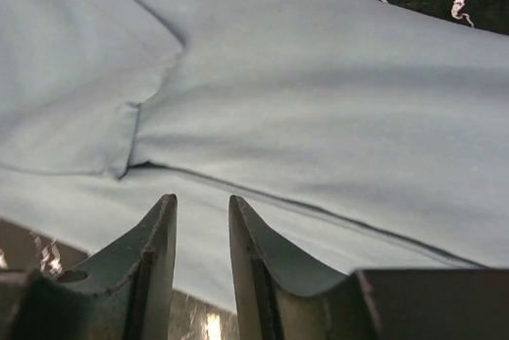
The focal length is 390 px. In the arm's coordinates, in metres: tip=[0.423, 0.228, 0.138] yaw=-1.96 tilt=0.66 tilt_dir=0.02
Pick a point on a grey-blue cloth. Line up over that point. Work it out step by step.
Grey-blue cloth: pixel (357, 115)
Going straight down, the gripper lands at: (256, 137)
Error right in the image ~ 0.063 m
Error up in the image ~ 0.017 m
Image right, in the arm's axes = (cos(yaw), sin(yaw)) = (cos(-1.96), sin(-1.96)) = (-0.379, -0.925)
Image up, in the arm's axes = (-sin(yaw), cos(yaw)) = (0.925, -0.379)
Move = error right * image right + error up * image up = 0.063 * (-0.379, -0.925) + 0.017 * (0.925, -0.379) = (-0.008, -0.065) m
New position = tip + move = (0.423, 0.228) + (-0.008, -0.065) = (0.415, 0.163) m
Distance to move = sqrt((-0.008)**2 + (-0.065)**2) = 0.065 m
Lined up before moving (within 0.02 m)? 0.065 >= 0.02, so no
